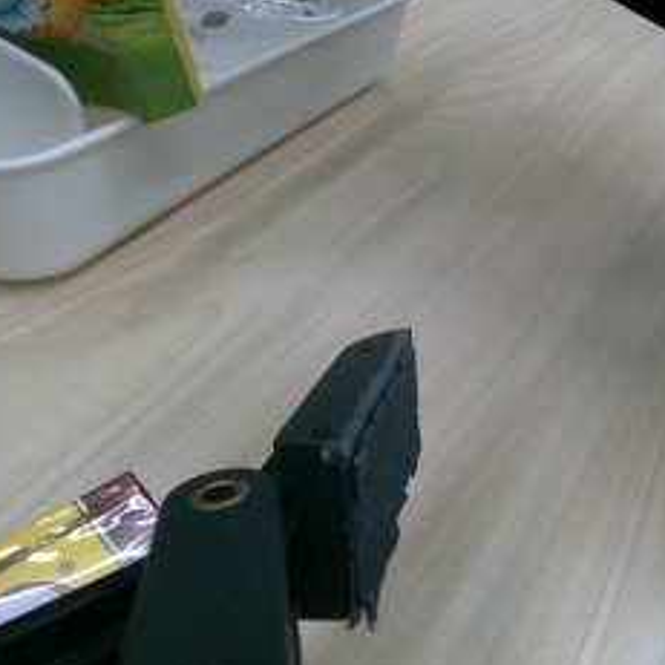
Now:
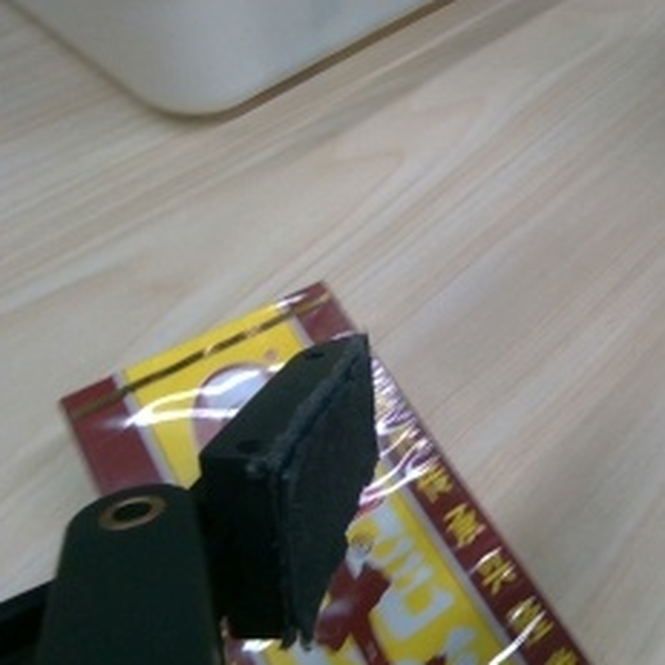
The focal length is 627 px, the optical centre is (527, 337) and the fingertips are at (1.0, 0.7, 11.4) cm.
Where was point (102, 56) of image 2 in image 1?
out of view
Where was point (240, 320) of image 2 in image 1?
[41, 522]
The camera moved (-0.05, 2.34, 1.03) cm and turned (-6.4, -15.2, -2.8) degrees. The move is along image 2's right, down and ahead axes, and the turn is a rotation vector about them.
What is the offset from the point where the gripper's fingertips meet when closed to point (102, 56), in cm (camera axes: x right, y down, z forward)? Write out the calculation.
Same point in image 1: out of view, so can't triangulate
Depth ≈ 19.0 cm
Right of the camera = (x - centre x) * depth / focal length = (102 - 527) * 19.0 / 627 = -12.9 cm
Down from the camera = (y - centre y) * depth / focal length = (56 - 337) * 19.0 / 627 = -8.5 cm
From the fingertips = (right, down, depth) - fingertips = (-12.9, -8.5, 19.0) - (1.0, 0.7, 11.4) = (-13.9, -9.2, 7.6) cm
Would the fingertips close on that exact spot? no
